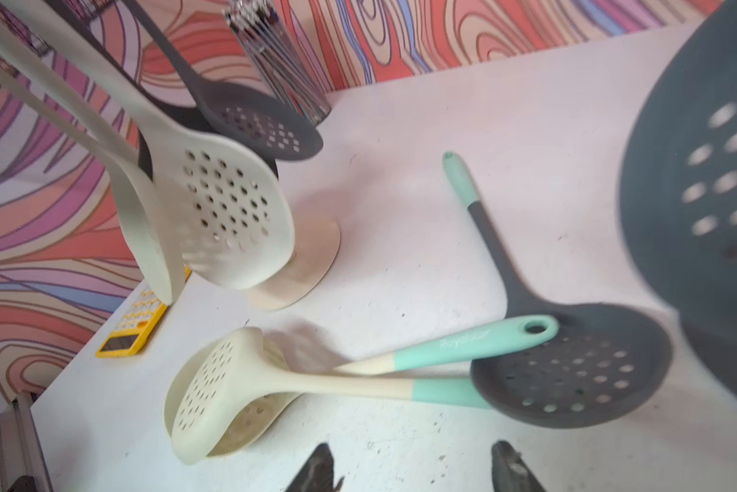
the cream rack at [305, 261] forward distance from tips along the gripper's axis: 293 millimeters.
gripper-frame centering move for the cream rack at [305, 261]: Left: 131 millimeters, then down: 68 millimeters.
